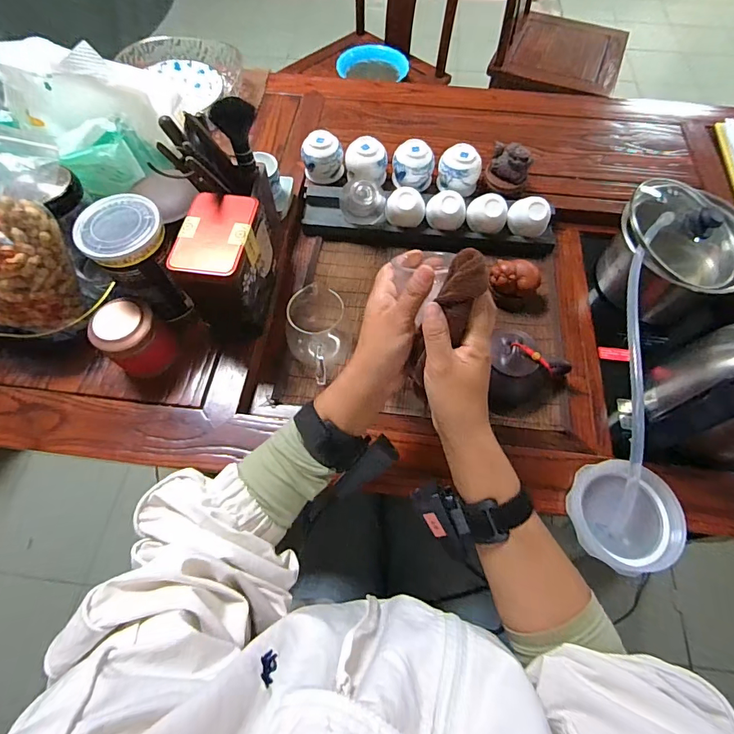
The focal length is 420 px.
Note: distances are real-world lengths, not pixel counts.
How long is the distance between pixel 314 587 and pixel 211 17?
2747 millimetres

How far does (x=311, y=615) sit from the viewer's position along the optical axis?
348mm

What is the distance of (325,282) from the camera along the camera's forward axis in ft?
2.081

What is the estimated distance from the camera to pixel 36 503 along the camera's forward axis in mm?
1211

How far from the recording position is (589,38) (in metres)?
1.442

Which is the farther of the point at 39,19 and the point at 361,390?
the point at 39,19

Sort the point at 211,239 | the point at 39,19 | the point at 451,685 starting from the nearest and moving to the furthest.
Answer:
1. the point at 451,685
2. the point at 211,239
3. the point at 39,19

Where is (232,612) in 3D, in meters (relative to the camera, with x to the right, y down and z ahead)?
(-0.096, 0.174, 0.323)

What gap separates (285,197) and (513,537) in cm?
54.1

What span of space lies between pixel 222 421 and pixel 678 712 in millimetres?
462

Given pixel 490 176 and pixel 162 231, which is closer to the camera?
pixel 162 231

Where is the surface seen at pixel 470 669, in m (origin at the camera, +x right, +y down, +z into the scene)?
(0.070, 0.201, 0.302)

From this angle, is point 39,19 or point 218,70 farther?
point 39,19

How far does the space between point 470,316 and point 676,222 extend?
44.6cm

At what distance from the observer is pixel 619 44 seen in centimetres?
141.7

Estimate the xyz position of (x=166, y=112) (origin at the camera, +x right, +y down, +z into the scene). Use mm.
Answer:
(-269, -344, 541)

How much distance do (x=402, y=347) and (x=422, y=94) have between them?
2.167ft

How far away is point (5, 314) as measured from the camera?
19.88 inches

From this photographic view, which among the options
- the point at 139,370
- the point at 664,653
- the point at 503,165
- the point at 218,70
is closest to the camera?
the point at 139,370

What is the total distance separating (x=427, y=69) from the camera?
1.331 metres

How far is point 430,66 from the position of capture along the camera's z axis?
132.8cm

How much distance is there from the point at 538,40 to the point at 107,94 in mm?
1595

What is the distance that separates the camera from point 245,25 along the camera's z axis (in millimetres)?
2132
